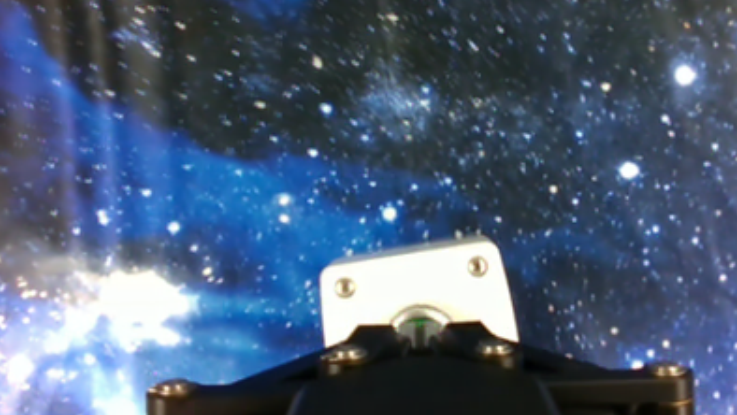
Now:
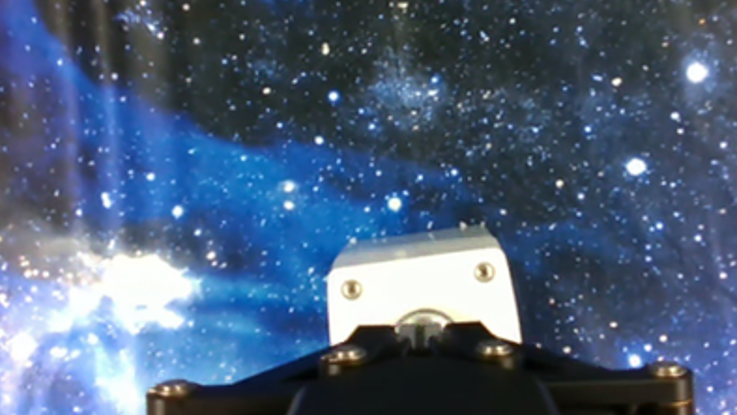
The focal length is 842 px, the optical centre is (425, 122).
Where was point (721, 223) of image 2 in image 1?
[717, 224]
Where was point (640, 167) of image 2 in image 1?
[633, 170]
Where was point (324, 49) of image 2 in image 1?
[316, 62]
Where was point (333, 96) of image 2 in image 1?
[326, 108]
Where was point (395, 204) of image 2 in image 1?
[390, 214]
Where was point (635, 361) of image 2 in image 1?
[636, 365]
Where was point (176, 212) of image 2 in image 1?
[173, 228]
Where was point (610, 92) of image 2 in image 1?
[600, 97]
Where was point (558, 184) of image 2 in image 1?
[552, 189]
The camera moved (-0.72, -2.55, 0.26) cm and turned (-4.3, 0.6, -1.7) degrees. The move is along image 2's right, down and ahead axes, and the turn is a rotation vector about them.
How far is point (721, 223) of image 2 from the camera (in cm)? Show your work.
Match in image 1: (717, 224)
Lens distortion: small
Without the rotation = (717, 224) rotated by (4.3, -0.6, 1.7) degrees = (703, 168)
Shift in y = 168 - 223 = -55 px
Pixels from centre = 168 - 122 = 46 px
Depth = (focal length * move down - pixels from centre * move ahead) / shift = (842 * (-2.55) - 46 * 0.26) / (-55) = (-2147.1 - 11.96) / (-55) = -2159.06 / (-55) = 39.3 cm
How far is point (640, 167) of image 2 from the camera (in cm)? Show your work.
Match in image 1: (633, 170)
Lens distortion: small
Without the rotation = (633, 170) rotated by (4.3, -0.6, 1.7) degrees = (623, 113)
Shift in y = 113 - 167 = -54 px
Pixels from centre = 113 - 122 = -9 px
Depth = (focal length * move down - pixels from centre * move ahead) / shift = (842 * (-2.55) - (-9) * 0.26) / (-54) = (-2147.1 - (-2.34)) / (-54) = -2144.76 / (-54) = 39.7 cm
